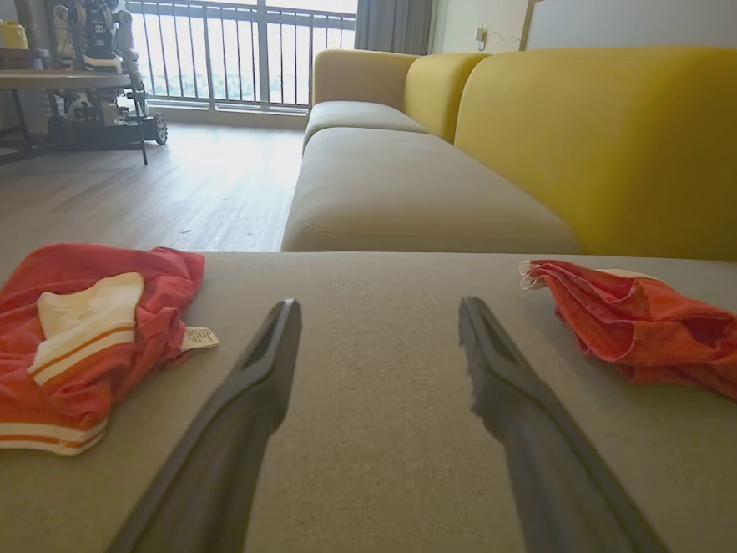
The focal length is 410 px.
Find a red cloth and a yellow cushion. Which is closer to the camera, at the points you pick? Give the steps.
Red cloth: at (675, 342), depth: about 28.1 cm
Yellow cushion: at (649, 134), depth: about 68.9 cm
Depths: 28.1 < 68.9
Answer: red cloth
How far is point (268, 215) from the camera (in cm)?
170.3
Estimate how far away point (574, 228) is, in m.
0.847
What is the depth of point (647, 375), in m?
0.308
